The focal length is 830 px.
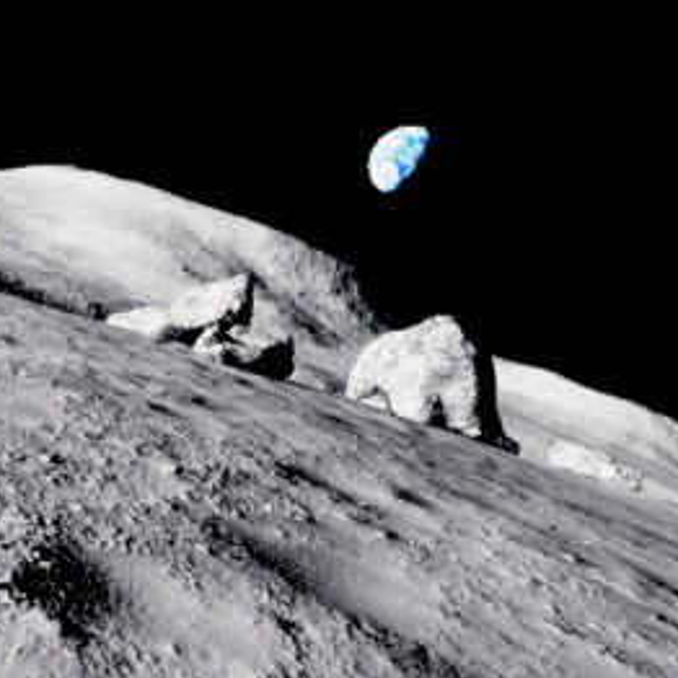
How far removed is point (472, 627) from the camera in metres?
3.50

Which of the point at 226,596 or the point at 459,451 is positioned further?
the point at 459,451

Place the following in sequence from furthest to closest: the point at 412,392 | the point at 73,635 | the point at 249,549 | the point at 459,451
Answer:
the point at 412,392 → the point at 459,451 → the point at 249,549 → the point at 73,635

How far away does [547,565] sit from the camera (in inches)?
214

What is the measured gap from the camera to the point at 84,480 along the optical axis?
3523 millimetres

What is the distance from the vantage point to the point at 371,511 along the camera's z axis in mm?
5250

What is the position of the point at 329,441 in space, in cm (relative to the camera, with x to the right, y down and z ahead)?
(-12, 104, 799)

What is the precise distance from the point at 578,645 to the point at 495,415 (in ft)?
119

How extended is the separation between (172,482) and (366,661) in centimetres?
172

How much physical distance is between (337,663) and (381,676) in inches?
5.9

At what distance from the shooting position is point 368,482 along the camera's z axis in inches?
247

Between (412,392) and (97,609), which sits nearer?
(97,609)

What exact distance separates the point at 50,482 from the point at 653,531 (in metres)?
9.17

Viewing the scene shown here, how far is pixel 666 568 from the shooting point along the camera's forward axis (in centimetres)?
723

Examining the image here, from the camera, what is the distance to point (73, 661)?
6.30ft

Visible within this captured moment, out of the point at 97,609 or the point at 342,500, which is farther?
the point at 342,500

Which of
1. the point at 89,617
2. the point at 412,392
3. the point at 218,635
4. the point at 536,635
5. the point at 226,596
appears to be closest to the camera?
the point at 89,617

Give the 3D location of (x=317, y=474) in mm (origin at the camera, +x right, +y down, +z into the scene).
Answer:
(-182, 1001, 5855)

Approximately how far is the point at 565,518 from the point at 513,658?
547 cm

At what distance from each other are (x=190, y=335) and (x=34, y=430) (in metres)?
35.5

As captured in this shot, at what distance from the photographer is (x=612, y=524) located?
972 centimetres

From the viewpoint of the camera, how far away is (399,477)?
7.06 meters

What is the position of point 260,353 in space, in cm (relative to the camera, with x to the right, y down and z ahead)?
(-207, 47, 2065)
